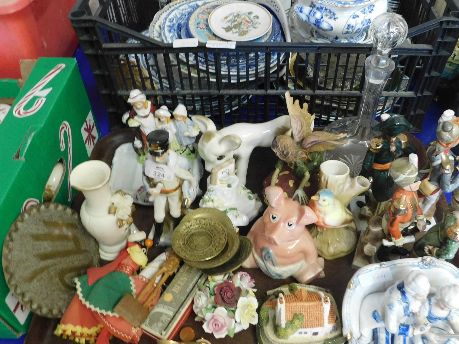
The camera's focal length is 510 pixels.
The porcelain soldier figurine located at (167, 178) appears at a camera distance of 728 millimeters.
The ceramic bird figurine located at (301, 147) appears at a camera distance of 798 millimeters.
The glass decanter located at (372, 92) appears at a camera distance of 800 millimeters.
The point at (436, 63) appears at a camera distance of 837 millimeters.
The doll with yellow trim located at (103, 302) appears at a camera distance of 679 millimeters.
